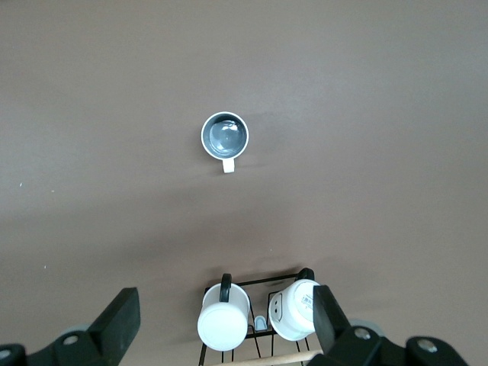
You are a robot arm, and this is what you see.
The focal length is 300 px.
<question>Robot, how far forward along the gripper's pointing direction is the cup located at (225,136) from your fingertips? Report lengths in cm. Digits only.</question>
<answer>42.8</answer>
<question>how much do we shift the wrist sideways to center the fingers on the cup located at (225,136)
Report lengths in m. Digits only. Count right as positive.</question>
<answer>-0.025</answer>
